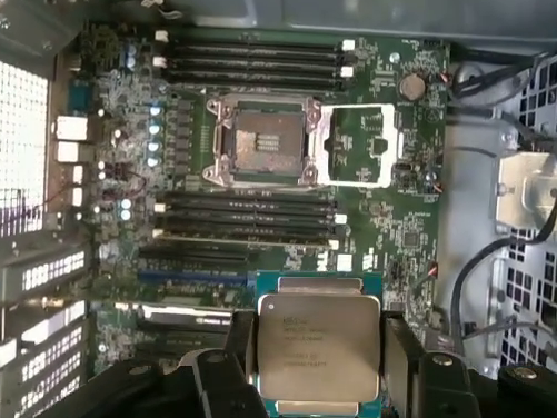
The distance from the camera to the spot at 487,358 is 381 millimetres.
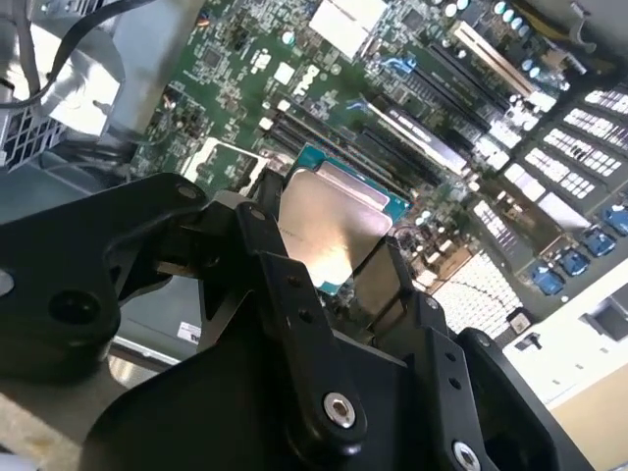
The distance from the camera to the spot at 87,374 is 61 millimetres.
